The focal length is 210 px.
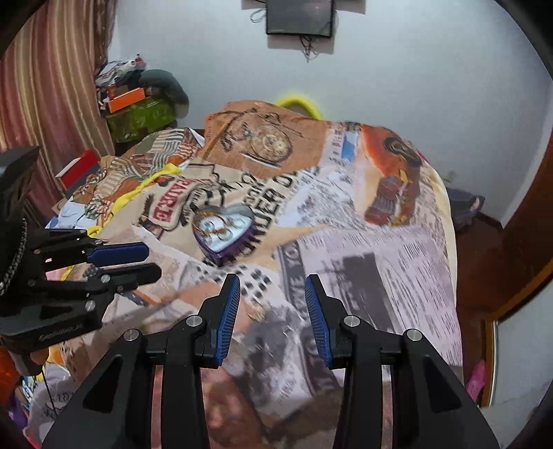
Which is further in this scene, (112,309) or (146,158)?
(146,158)

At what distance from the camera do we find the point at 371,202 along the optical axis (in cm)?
41.5

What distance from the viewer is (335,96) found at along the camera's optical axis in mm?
1112

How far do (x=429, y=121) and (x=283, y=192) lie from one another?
1.299 m

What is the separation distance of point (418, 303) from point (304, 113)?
1.319 meters

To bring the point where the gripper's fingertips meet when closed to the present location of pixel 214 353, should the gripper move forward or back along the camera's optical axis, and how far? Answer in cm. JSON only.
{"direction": "back", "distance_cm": 6.5}

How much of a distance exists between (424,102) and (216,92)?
1440 mm

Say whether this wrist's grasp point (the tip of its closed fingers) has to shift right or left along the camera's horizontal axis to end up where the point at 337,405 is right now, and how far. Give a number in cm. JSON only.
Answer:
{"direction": "right", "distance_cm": 5.8}

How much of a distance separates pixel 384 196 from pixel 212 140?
484 mm

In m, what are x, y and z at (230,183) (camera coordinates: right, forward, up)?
(-0.090, 0.483, 0.104)

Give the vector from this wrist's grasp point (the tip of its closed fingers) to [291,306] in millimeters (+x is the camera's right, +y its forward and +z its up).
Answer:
(23, 94, -50)

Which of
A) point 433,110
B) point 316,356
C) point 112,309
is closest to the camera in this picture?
point 316,356

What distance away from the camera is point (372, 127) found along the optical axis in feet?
2.121

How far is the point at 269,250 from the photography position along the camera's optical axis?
29.2cm

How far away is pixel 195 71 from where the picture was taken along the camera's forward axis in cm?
121.5

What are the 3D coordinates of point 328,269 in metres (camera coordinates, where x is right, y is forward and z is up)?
(0.075, 0.260, -0.053)

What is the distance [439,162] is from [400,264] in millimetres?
1413

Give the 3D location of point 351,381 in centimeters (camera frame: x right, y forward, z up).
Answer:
(2.5, 4.9, -4.6)

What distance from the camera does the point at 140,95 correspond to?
1.067m

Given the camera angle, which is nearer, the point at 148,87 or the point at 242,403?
the point at 242,403

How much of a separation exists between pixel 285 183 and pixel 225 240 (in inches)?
6.92

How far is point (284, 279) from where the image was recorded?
0.245m

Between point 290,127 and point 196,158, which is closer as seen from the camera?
point 196,158

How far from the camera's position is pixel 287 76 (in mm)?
1112

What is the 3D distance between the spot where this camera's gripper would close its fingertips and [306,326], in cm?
10.6

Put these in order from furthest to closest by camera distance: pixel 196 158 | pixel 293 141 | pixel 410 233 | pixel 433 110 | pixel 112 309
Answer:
pixel 433 110
pixel 293 141
pixel 196 158
pixel 410 233
pixel 112 309

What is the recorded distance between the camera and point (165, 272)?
0.287 m
